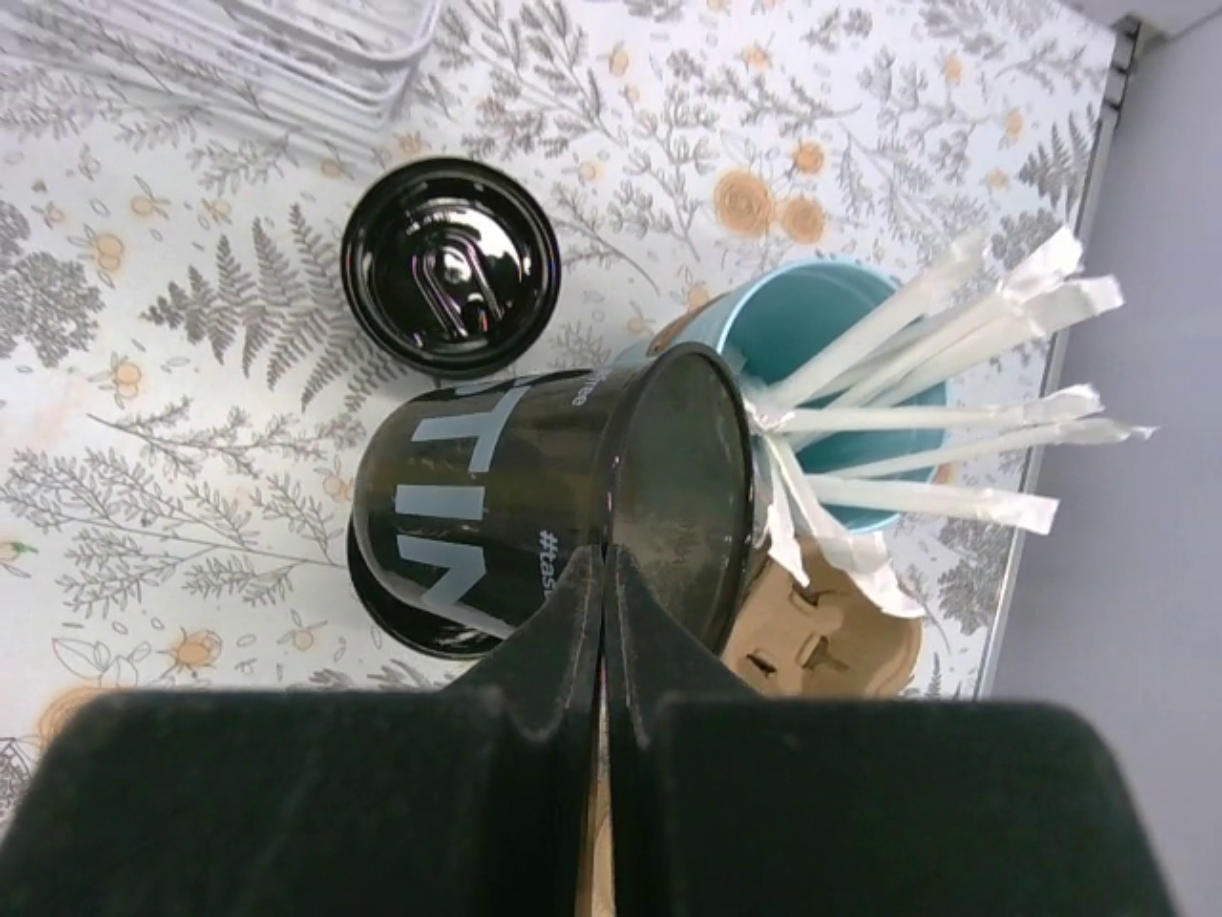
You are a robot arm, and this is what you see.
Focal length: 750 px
The camera defines the axes x right, y down, z forward. What's the position of the cup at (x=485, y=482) relative to it in centimetres?
(-2.8, 0.3, 16.9)

Taking the camera as the origin, where is the black lid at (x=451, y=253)? Express it as x, y, z in centimetres along x right, y down, z forward.
(-6.9, -9.2, 32.2)

